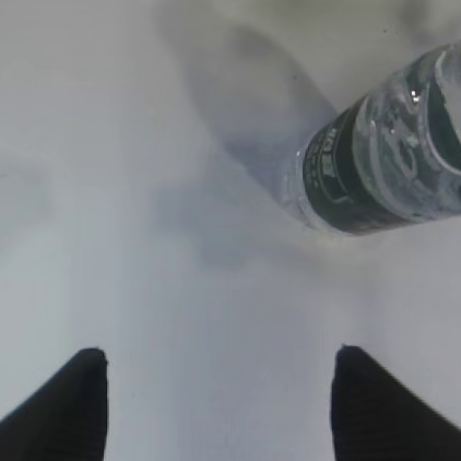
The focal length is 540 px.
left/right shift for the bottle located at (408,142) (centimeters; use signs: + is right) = +6.3
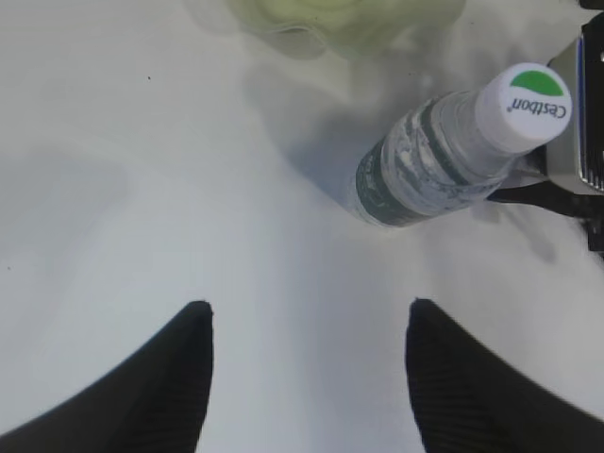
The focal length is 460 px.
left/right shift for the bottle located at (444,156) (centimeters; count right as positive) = +6.2
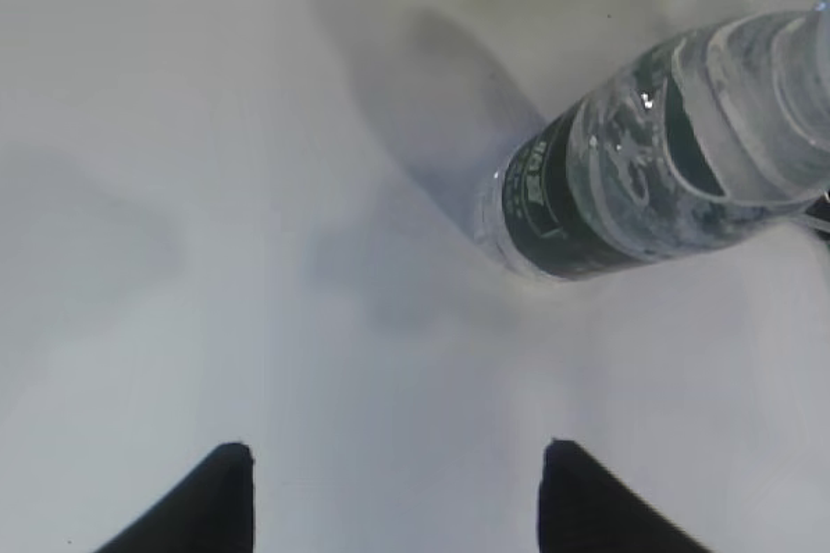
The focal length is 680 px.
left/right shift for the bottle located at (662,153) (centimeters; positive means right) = +6.6
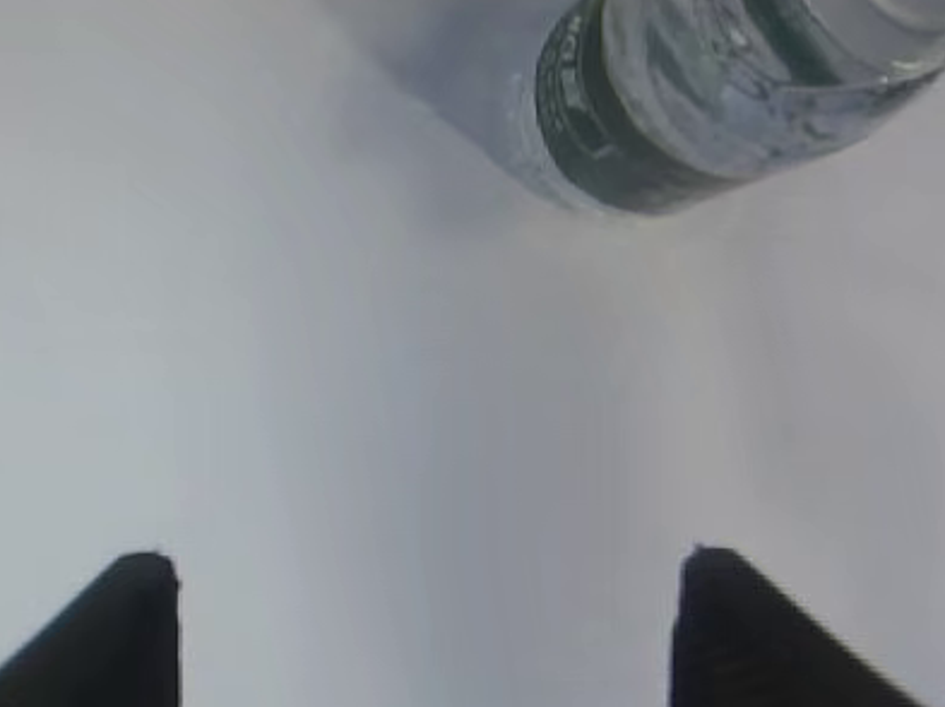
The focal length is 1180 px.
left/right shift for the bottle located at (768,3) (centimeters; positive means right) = +5.6
